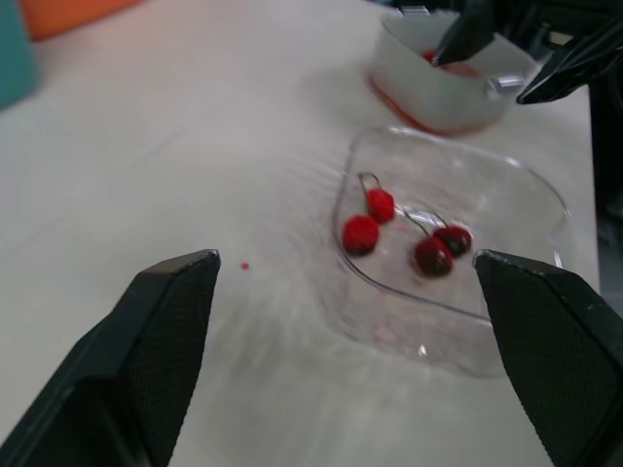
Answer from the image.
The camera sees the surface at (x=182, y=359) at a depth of 2.9 in.
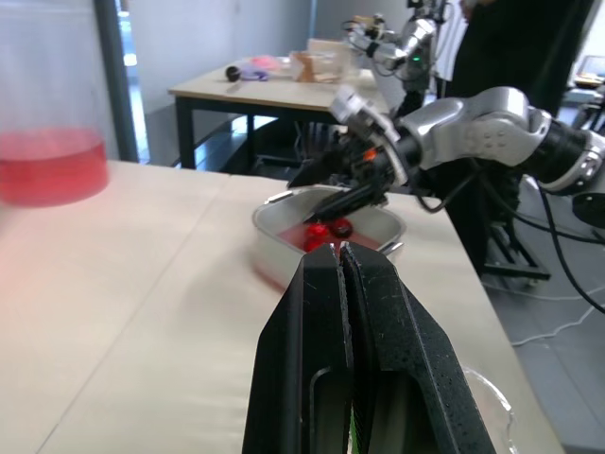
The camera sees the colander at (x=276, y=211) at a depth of 16.9 in.
